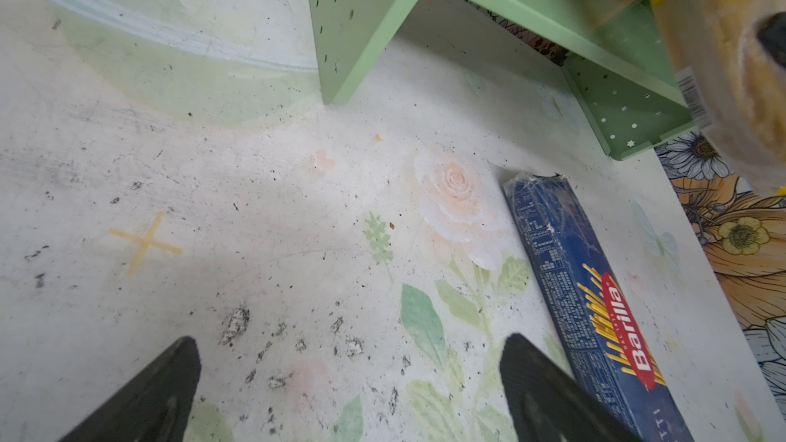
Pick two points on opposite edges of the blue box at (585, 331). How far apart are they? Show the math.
Physical size ≈ 6.5 cm
Edges: (561, 343), (630, 310)
Size in the image = √((630 - 561)² + (343 - 310)²) = 76 px
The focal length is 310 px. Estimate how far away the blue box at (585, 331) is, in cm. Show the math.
Depth = focal length × physical size / size in the image = 310 × 6.5 / 76 = 26.5 cm
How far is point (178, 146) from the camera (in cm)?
18.4
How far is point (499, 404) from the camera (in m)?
0.22
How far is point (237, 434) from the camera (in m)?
0.14
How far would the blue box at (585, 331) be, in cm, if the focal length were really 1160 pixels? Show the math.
Depth = focal length × physical size / size in the image = 1160 × 6.5 / 76 = 99.2 cm
